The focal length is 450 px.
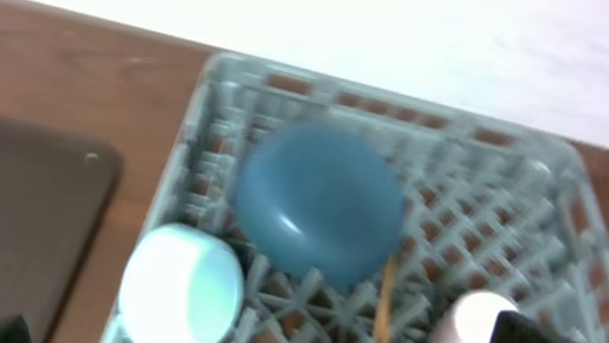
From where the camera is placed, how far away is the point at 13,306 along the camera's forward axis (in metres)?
0.410

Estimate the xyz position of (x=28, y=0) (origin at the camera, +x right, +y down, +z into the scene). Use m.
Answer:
(-0.438, -0.272, 0.680)

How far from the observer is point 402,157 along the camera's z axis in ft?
2.086

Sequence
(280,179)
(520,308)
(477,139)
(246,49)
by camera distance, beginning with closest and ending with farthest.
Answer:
(280,179) < (520,308) < (477,139) < (246,49)

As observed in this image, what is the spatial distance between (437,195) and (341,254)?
232 millimetres

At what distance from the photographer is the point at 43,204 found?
48.1cm

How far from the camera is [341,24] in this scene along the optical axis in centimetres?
67.2

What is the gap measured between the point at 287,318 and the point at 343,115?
273 mm

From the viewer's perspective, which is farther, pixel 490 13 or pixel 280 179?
pixel 490 13

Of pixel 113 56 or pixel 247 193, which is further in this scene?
pixel 113 56

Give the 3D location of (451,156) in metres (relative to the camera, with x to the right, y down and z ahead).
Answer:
(0.199, -0.020, 0.637)

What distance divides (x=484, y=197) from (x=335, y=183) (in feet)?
0.887

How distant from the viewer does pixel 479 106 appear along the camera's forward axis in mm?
762

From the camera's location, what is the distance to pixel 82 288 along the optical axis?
441mm

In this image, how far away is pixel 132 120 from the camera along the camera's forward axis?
1.940 feet

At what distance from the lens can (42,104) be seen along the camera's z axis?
567 millimetres

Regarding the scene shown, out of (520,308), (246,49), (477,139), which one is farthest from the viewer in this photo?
(246,49)

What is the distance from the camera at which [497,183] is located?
654mm

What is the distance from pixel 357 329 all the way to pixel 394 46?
41.9cm

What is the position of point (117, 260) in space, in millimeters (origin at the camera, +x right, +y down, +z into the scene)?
(-204, 97, 469)

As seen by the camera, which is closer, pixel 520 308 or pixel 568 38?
pixel 520 308

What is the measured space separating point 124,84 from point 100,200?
0.202 m

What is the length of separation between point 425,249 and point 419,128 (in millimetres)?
160
